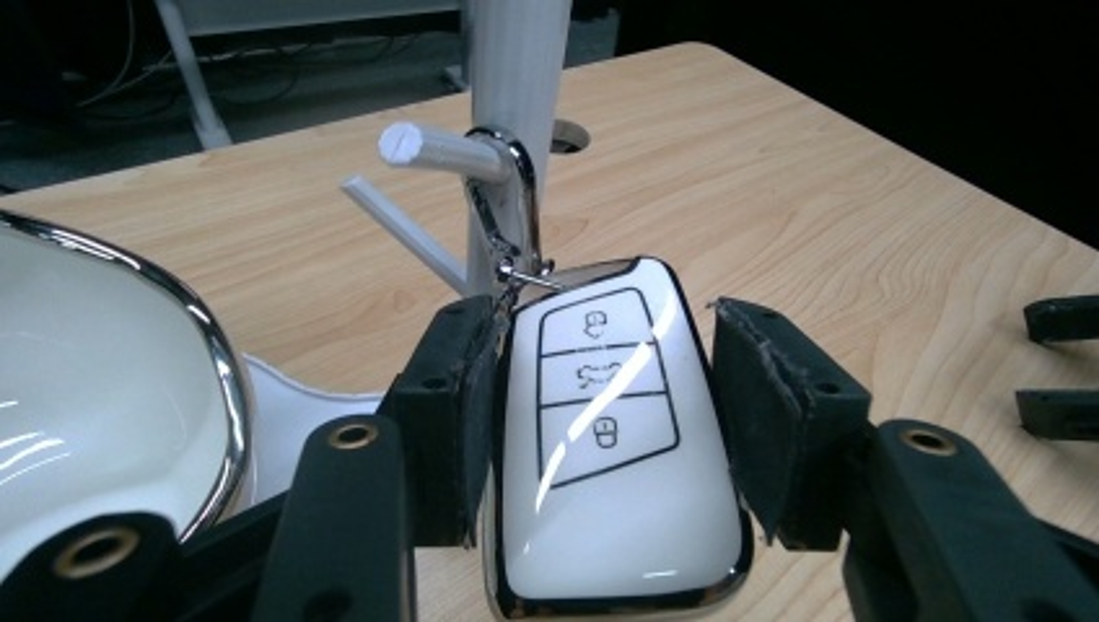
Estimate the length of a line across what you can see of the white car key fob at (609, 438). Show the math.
Actual span ≈ 3.6 cm
Opposite edges: (495, 446), (720, 431)
Apparent span = sqrt((720 - 495)^2 + (446 - 431)^2) = 225 px
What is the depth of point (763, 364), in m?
0.082
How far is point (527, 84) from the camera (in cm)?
11.9
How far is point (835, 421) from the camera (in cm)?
7.0
